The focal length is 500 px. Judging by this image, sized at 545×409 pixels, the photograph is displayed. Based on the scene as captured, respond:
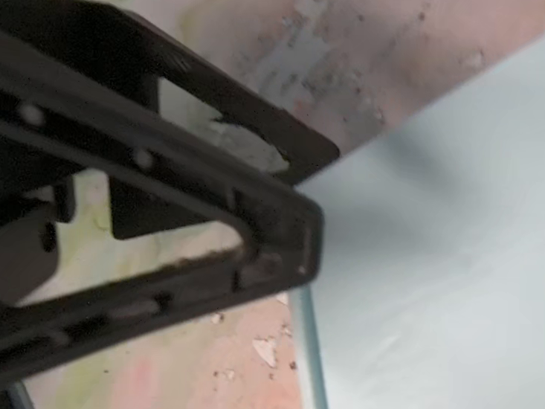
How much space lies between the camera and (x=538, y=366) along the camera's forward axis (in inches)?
3.63

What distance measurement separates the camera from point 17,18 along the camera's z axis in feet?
0.483

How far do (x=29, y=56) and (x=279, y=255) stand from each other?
0.047 metres

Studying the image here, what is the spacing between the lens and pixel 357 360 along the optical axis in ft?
0.412

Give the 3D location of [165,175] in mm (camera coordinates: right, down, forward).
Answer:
(-17, -4, 98)

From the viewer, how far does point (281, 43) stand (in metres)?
0.270

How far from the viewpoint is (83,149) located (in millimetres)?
94

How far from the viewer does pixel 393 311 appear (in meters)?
0.123

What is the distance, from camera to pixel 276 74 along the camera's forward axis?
0.867ft

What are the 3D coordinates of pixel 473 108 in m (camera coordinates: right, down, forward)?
(0.052, -0.024, 0.128)

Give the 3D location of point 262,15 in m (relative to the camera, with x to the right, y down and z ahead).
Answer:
(-0.001, -0.089, 0.290)

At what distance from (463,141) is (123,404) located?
0.687 feet

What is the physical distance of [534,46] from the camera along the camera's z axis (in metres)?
0.122

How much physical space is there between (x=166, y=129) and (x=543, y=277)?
0.260ft

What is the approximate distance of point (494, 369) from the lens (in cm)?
9.9

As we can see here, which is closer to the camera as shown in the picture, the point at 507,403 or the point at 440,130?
the point at 507,403

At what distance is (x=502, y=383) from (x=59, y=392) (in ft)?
0.883

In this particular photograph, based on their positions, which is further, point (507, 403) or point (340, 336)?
point (340, 336)

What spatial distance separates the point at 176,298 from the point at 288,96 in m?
0.163

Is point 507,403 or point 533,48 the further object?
point 533,48
